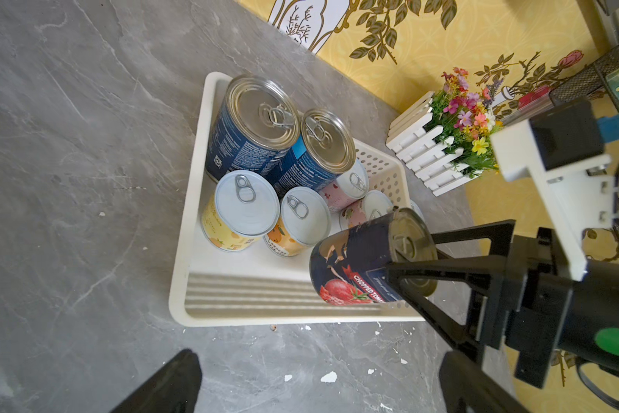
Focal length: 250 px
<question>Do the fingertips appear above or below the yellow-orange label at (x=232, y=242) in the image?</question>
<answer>below</answer>
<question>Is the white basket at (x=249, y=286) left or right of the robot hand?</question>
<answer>left</answer>
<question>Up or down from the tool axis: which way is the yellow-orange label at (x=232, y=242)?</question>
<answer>down</answer>
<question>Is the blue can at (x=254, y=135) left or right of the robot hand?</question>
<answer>left</answer>
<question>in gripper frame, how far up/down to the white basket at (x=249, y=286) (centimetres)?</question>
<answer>12.5 down</answer>
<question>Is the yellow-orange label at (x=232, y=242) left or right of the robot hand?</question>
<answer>left</answer>
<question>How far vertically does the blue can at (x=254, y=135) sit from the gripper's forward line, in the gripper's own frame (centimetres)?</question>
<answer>4.4 up</answer>
